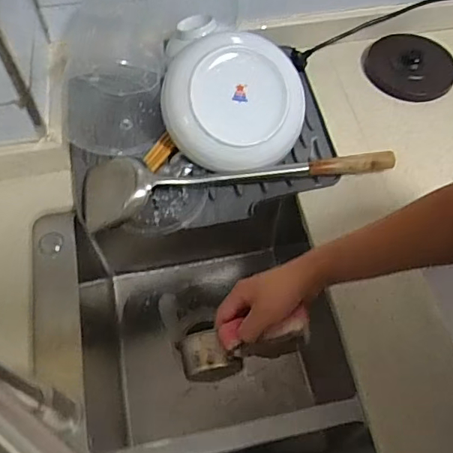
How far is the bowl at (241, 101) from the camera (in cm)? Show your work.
Edge pixels: (160, 101), (305, 101)
Actual size ≈ 19.7 cm
Apparent size = 305 − 160 = 145 px
Focal length ≈ 510 px
Depth = focal length × actual size / apparent size = 510 × 19.7 / 145 = 69.3 cm
